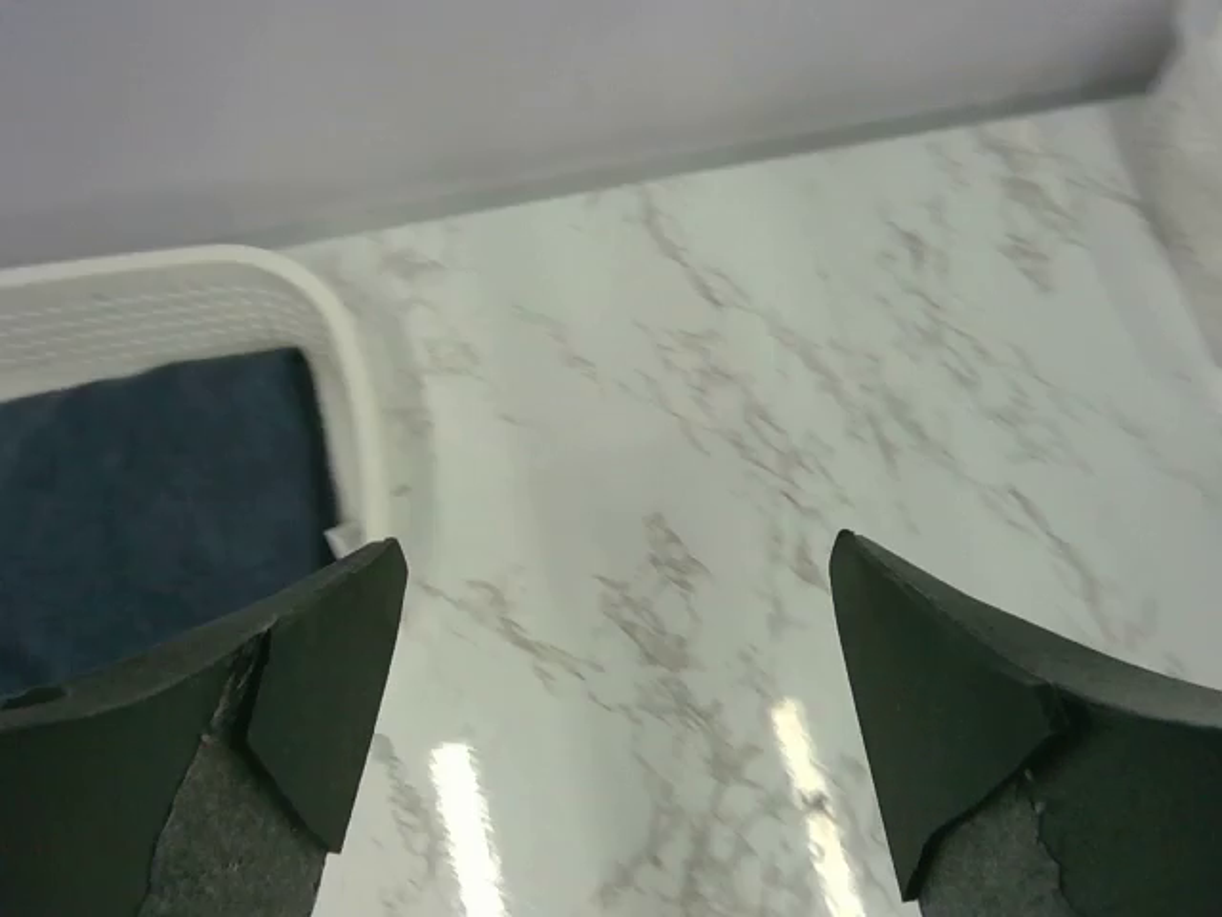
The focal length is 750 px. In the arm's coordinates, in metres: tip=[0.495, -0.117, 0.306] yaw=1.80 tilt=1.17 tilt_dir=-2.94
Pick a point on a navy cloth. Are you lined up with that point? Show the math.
Navy cloth: at (167, 501)
Spot straight below the gripper: (584, 638)
Offset right in the image ≈ -0.232 m
Offset up in the image ≈ 0.072 m
Image right, in the arm's axes = (cos(yaw), sin(yaw)) = (cos(1.80), sin(1.80)) = (-0.227, 0.974)
Image up, in the arm's axes = (-sin(yaw), cos(yaw)) = (-0.974, -0.227)
Move = offset right * image right + offset up * image up = -0.232 * (-0.227, 0.974) + 0.072 * (-0.974, -0.227) = (-0.017, -0.242) m
Goal = tip + move = (0.495, -0.117) + (-0.017, -0.242) = (0.478, -0.359) m
Distance to move = sqrt((-0.017)^2 + (-0.242)^2) = 0.243 m
Lined up (within 0.02 m)? 0.243 >= 0.02, so no
